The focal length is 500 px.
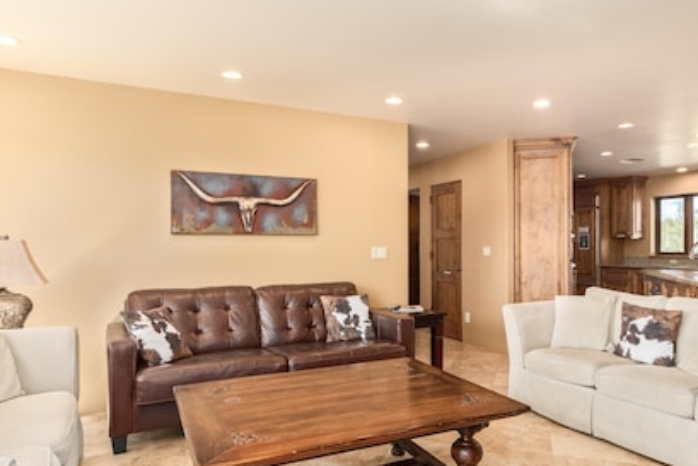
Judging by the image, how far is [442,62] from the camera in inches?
126

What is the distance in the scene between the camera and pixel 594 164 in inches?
276

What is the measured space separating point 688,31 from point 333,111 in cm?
281

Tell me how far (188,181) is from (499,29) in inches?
103

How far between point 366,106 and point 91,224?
2342mm

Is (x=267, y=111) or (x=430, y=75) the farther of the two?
(x=267, y=111)

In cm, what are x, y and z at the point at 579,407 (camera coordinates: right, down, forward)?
(147, 111, 300)

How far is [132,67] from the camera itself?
354cm

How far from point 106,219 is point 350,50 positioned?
224cm

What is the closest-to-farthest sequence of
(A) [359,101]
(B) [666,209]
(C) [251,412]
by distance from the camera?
(C) [251,412] < (A) [359,101] < (B) [666,209]

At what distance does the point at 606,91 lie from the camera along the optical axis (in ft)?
12.0

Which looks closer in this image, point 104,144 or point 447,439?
point 447,439

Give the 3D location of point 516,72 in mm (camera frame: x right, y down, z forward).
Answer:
(1162, -1102, 3334)

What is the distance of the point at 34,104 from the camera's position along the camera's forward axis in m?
3.76

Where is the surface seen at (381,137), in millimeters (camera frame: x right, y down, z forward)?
(335, -921, 4808)

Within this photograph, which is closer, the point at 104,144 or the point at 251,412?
the point at 251,412

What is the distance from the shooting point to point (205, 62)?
340cm

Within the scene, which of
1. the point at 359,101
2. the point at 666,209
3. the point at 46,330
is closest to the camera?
the point at 46,330

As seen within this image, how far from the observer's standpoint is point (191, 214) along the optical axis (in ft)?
13.5

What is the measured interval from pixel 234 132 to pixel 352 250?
1.46m

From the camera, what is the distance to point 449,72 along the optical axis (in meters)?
3.39

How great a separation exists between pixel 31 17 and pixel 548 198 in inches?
183

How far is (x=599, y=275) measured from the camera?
8.15m
